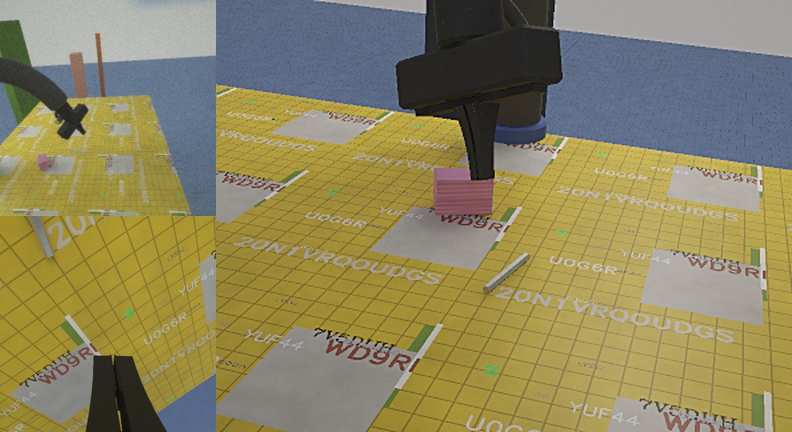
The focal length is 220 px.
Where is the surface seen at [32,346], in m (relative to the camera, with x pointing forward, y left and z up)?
(0.201, 0.070, -0.021)

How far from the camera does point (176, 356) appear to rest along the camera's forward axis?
0.321 m

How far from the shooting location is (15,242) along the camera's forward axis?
144 millimetres

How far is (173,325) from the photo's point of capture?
0.276 meters

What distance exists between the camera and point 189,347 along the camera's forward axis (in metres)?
0.323

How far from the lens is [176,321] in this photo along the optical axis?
0.899 ft

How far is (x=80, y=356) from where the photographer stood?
9.33 inches

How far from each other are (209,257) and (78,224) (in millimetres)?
146

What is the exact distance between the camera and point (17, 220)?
0.137m

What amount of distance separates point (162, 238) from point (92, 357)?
138mm

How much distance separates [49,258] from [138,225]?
2.97 inches

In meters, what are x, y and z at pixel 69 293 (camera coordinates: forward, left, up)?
(0.186, 0.033, 0.026)

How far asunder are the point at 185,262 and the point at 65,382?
18.0cm

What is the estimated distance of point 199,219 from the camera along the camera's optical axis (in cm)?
20.1

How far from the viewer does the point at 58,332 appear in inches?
8.08

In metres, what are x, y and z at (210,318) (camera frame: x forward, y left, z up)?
(0.302, -0.132, 0.007)

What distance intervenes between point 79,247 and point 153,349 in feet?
0.561
